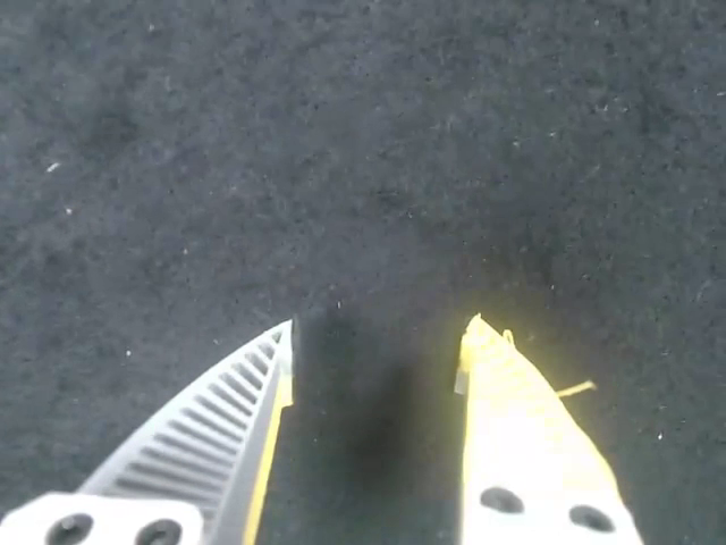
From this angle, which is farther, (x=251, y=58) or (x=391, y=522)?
(x=391, y=522)

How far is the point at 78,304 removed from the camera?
0.13 m

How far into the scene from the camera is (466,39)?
0.13m

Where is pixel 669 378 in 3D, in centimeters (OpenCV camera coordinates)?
(10.0, 3.6, 16.2)

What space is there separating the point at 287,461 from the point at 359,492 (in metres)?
0.02

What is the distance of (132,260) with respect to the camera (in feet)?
0.43

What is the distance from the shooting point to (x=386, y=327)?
0.14m

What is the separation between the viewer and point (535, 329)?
0.497 feet

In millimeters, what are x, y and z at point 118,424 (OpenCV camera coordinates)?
(-60, 42, 135)

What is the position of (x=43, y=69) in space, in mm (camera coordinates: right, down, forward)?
(-71, -45, 120)

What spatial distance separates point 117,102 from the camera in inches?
4.88

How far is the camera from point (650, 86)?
0.14m

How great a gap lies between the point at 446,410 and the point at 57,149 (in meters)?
0.12

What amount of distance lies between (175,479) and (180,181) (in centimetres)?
7.5

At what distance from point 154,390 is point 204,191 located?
5.3cm

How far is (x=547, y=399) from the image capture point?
0.316 ft

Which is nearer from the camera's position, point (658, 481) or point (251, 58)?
point (251, 58)

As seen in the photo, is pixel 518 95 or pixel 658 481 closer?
pixel 518 95

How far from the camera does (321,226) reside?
0.14 m

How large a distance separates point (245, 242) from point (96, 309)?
1.59 inches

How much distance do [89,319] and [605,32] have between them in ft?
0.51
